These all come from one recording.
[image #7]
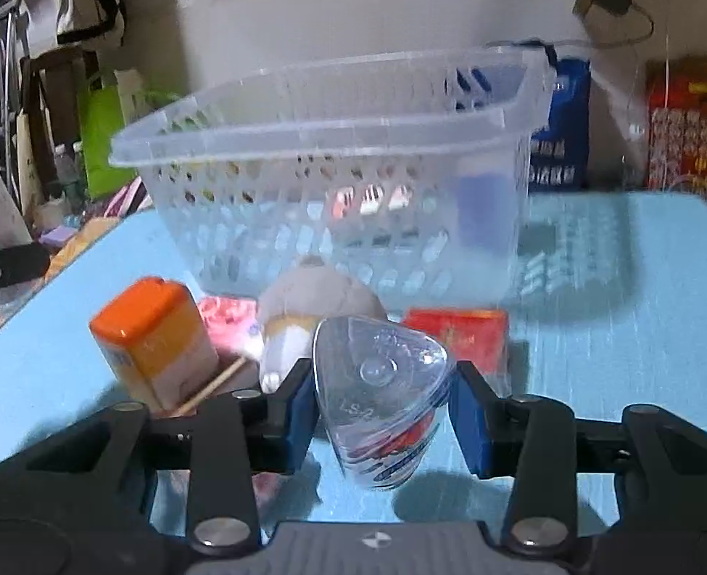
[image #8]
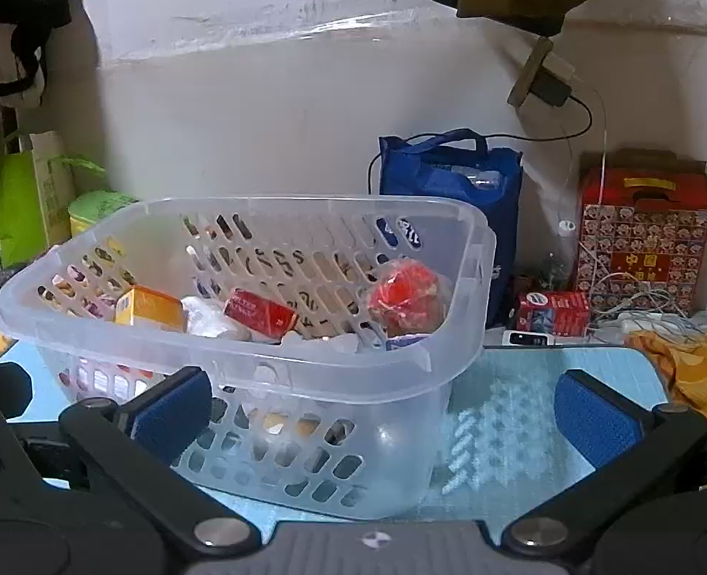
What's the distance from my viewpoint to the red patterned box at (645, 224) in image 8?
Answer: approx. 89.3 cm
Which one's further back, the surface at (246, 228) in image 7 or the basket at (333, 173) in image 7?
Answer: the surface at (246, 228) in image 7
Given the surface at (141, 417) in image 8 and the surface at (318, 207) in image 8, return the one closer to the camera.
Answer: the surface at (141, 417) in image 8
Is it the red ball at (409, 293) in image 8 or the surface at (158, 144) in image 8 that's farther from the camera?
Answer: the surface at (158, 144) in image 8
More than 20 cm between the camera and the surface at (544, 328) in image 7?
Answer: yes
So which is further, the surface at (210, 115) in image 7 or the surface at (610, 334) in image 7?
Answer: the surface at (210, 115) in image 7
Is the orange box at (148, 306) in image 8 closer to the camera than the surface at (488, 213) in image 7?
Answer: no
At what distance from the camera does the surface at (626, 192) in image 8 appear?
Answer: approx. 88.2 cm
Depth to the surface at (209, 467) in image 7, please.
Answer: approx. 7.5 cm
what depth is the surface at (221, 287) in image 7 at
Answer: approx. 39.1 cm
